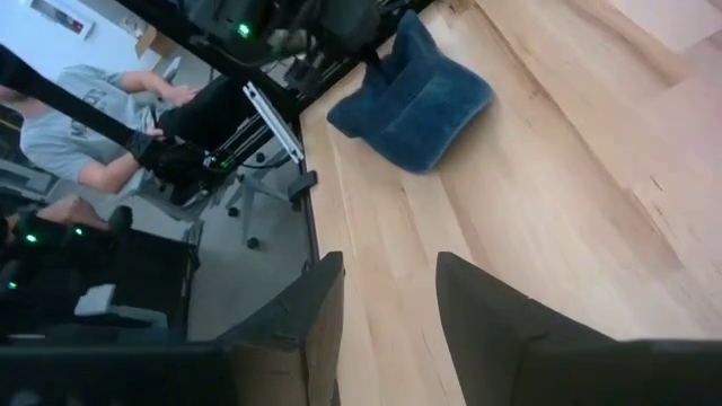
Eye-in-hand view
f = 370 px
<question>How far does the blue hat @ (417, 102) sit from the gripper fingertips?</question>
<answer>36.0 cm</answer>
